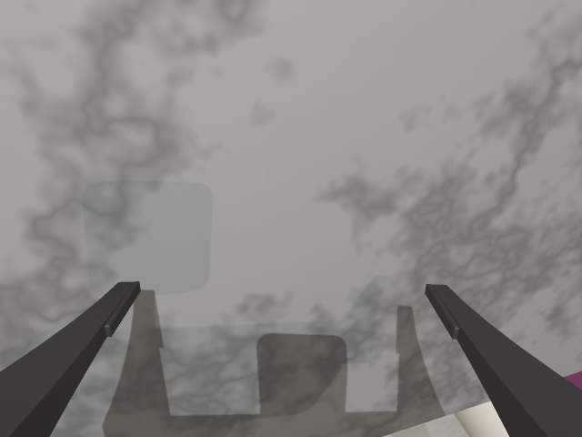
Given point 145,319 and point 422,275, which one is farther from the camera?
point 422,275

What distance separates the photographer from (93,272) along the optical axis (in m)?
0.151

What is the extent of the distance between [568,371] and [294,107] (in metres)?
0.259

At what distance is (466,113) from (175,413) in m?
0.189

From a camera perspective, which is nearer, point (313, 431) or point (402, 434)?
point (313, 431)

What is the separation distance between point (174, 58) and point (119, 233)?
0.065 metres

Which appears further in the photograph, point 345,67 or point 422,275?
point 422,275

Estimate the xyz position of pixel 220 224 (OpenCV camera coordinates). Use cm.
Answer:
(-2.7, 0.2, 15.5)

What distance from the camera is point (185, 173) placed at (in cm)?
14.2

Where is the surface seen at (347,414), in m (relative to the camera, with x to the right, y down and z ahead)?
(0.032, 0.111, 0.226)

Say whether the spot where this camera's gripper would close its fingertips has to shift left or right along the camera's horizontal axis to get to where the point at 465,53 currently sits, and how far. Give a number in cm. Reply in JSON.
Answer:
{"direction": "right", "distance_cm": 6.7}

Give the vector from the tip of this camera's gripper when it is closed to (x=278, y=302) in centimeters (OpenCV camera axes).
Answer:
(-0.3, 1.3, 3.3)

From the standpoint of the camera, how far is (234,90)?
134 mm

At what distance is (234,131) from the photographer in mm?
140

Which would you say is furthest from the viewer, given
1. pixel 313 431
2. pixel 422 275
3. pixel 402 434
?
pixel 402 434

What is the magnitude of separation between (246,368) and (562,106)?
7.18 inches

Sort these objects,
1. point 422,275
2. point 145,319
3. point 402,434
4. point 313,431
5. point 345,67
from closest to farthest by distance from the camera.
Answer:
point 345,67 → point 145,319 → point 422,275 → point 313,431 → point 402,434

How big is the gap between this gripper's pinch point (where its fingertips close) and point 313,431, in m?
0.125

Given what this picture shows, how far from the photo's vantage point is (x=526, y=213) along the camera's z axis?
190 millimetres

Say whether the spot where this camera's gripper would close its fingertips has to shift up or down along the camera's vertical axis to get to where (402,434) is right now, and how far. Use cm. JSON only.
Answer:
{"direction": "down", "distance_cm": 97.1}

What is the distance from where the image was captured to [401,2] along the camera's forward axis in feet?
0.440

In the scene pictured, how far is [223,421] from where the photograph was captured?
0.204 metres

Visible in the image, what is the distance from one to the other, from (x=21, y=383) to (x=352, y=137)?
0.126 metres

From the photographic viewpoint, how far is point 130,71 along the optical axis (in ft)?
0.407

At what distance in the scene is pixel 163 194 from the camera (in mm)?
144

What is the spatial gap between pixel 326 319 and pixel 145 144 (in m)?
0.113

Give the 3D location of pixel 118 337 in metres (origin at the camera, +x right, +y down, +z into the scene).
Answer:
(-0.072, 0.050, 0.166)
